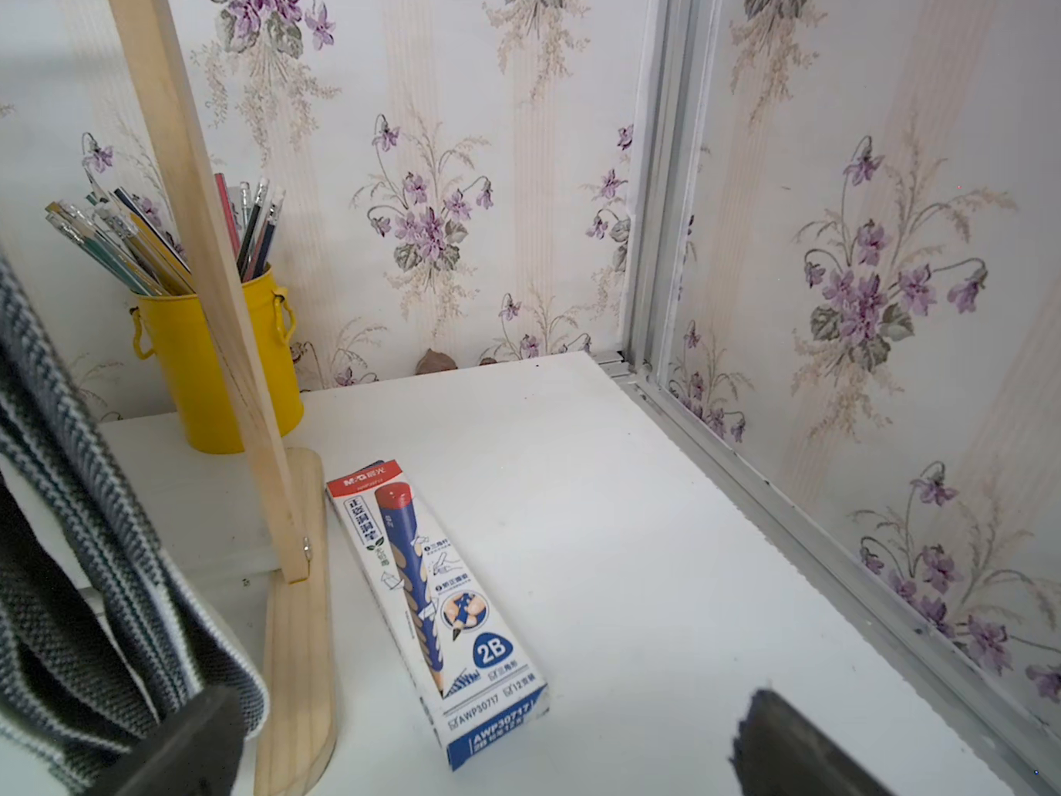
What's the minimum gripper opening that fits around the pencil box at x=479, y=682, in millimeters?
49mm.
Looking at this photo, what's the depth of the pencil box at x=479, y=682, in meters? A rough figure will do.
0.22m.
